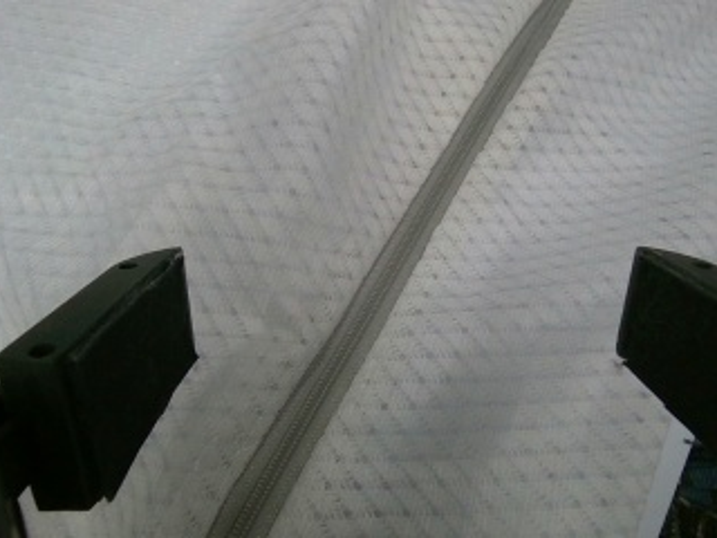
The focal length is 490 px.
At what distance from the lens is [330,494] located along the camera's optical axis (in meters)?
0.124

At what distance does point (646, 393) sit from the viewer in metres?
0.138

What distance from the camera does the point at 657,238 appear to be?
0.510ft

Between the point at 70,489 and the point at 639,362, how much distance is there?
96mm

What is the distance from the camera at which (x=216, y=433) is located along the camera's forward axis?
0.414 feet

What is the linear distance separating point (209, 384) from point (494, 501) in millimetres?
81

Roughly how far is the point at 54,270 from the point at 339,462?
0.094 metres

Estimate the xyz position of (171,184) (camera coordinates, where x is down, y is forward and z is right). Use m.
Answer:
(-0.025, 0.144, -0.055)

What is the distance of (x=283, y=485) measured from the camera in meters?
0.124

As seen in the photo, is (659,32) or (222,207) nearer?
(222,207)

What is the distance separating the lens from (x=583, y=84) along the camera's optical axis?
0.173 metres

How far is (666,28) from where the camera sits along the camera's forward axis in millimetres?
188

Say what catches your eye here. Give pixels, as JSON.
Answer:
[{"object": "grey zipper track", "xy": [390, 270]}]

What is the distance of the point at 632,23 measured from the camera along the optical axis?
18.6 centimetres

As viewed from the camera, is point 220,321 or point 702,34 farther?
point 702,34

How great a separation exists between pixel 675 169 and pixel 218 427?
0.171 m

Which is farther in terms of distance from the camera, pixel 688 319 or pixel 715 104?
pixel 715 104

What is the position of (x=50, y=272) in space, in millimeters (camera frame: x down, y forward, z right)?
(1, 135, -85)
